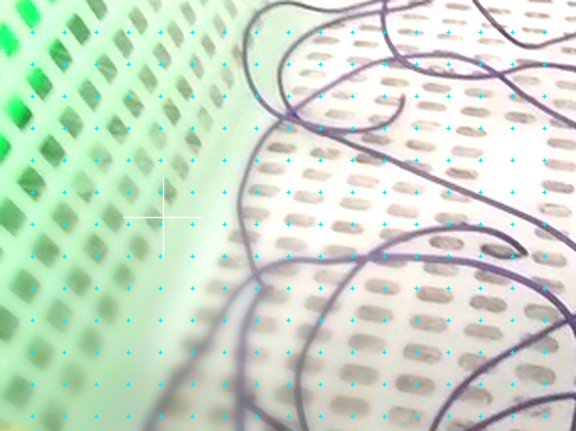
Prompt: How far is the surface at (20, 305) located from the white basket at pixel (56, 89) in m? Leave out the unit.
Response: 0.055

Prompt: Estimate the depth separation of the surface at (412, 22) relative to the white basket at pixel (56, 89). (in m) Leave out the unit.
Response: 0.089

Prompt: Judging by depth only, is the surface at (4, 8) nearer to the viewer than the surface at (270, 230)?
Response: Yes

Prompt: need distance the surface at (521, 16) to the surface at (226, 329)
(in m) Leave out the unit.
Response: 0.165

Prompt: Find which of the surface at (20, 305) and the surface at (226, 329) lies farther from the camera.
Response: surface at (226, 329)

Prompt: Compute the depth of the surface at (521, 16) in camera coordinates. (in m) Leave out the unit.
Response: 0.289

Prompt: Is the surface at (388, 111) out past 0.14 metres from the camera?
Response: Yes

